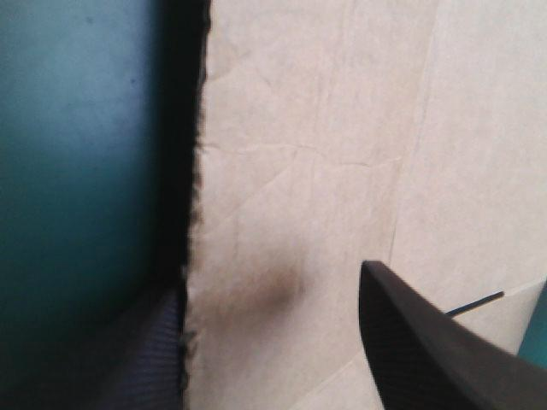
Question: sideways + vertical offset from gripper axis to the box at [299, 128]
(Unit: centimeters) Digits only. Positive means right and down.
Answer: [0.7, -4.4]

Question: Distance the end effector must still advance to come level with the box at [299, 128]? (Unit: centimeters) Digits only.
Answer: 1.8

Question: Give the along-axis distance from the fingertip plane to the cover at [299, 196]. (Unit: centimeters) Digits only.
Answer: 1.8

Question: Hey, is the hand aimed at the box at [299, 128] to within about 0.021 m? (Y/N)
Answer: N

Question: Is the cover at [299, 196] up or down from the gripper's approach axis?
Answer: up

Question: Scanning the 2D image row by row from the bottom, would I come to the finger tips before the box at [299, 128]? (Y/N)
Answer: Y

